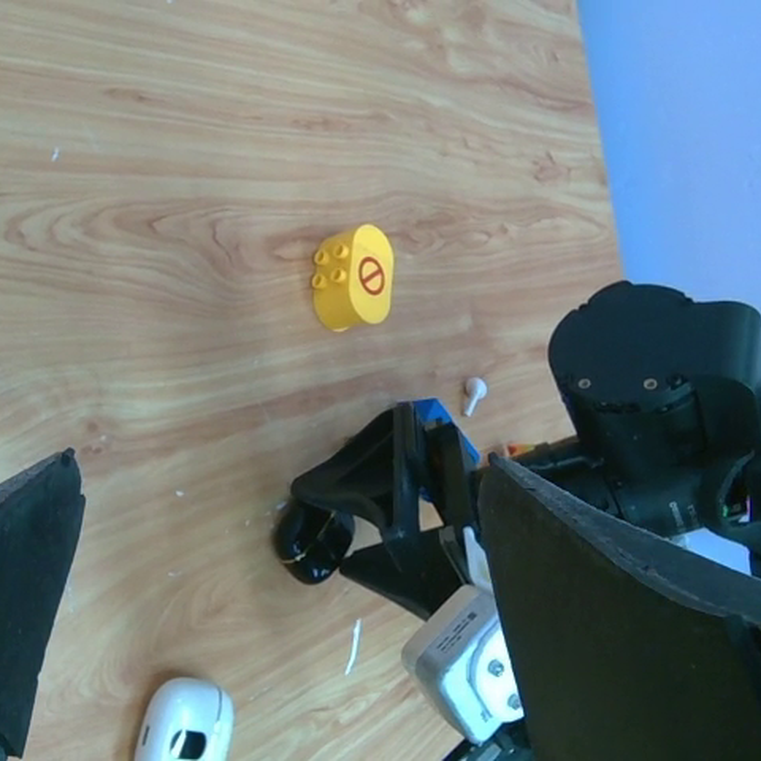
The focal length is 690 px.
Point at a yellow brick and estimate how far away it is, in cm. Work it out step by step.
Location: (354, 278)
Opposite edges: (352, 229), (352, 327)
Size in the image = 327 - 229 = 98 px
Actual size ≈ 6.0 cm
Depth = focal length × actual size / size in the image = 690 × 6.0 / 98 = 42.2 cm
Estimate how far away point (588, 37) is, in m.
0.823
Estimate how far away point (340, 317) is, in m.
0.423
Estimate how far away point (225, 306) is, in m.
0.383
